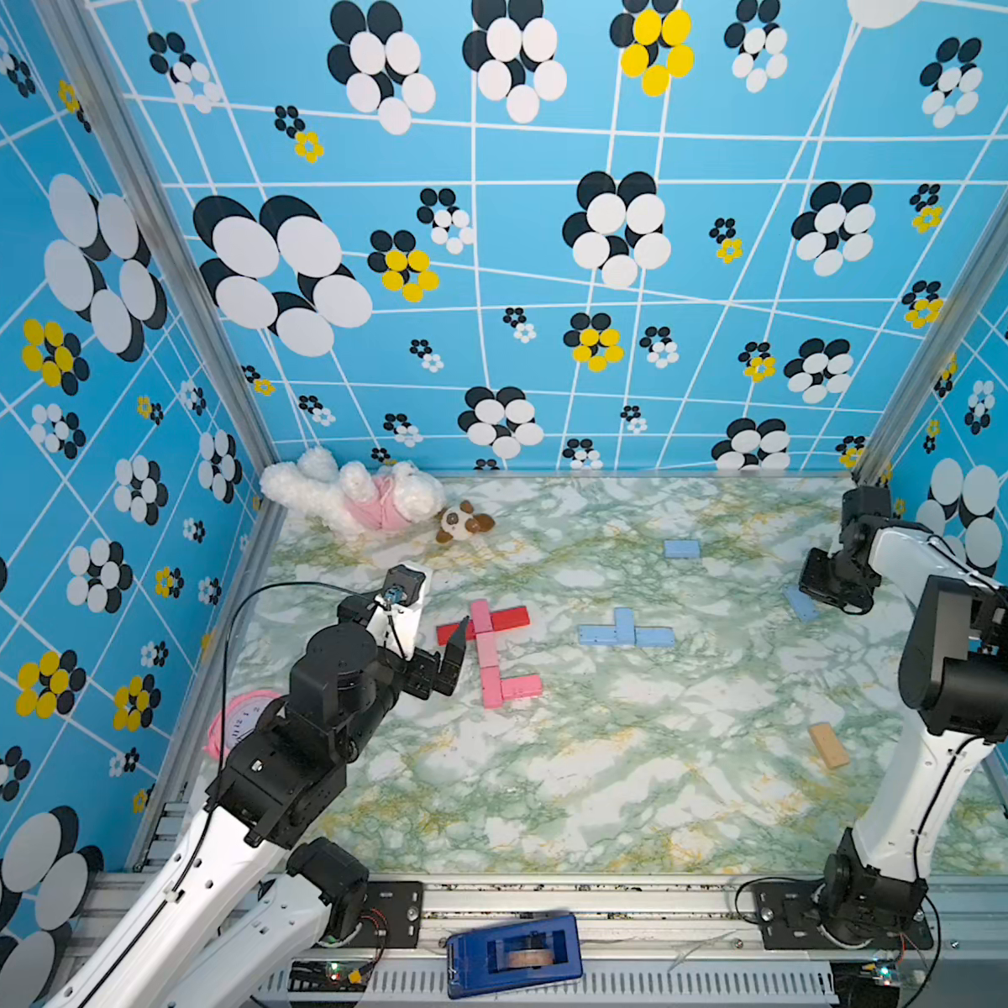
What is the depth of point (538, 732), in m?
0.902
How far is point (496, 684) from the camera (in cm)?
94.0
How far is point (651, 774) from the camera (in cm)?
86.4
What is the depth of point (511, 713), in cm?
92.0
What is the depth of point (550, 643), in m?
0.994
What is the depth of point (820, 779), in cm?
85.2
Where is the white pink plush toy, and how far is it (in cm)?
(321, 496), 106.5 cm
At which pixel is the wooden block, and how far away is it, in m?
(827, 741), 0.883 m
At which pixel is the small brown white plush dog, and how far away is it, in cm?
(464, 520), 111.1 cm
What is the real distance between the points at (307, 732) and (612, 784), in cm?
49.0
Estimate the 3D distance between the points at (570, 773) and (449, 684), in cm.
31.3
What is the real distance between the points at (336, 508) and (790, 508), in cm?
83.3
